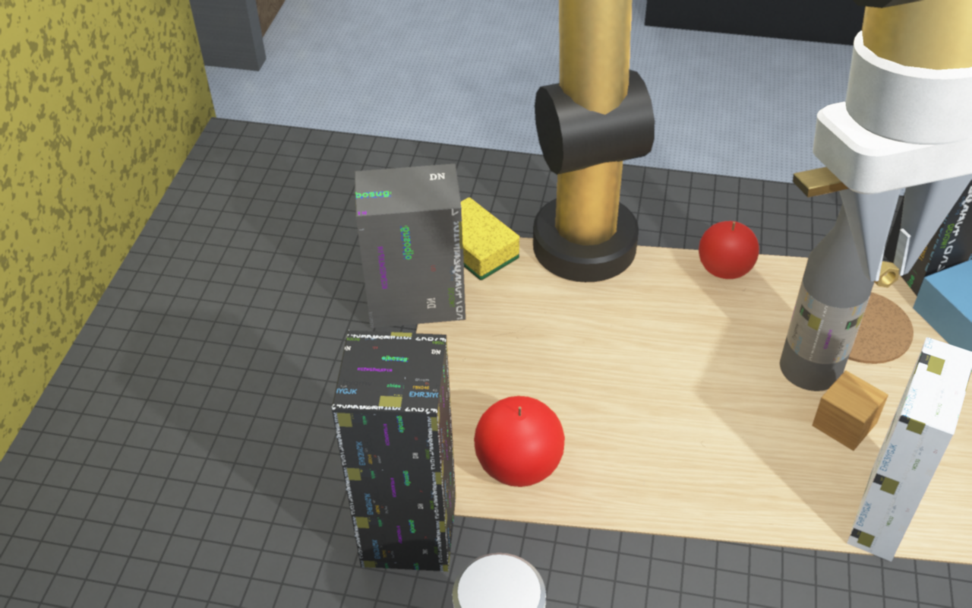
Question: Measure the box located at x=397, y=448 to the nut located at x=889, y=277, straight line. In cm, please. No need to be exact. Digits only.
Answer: 36

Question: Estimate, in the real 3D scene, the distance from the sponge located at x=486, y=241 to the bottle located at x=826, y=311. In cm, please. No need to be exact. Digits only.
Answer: 36

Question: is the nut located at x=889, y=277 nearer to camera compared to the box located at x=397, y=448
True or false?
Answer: True

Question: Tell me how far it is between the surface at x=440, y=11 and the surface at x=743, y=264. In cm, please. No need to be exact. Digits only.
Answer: 215

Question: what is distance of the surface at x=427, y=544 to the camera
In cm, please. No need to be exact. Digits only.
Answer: 89

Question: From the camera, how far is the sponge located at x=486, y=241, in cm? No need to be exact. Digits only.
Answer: 115

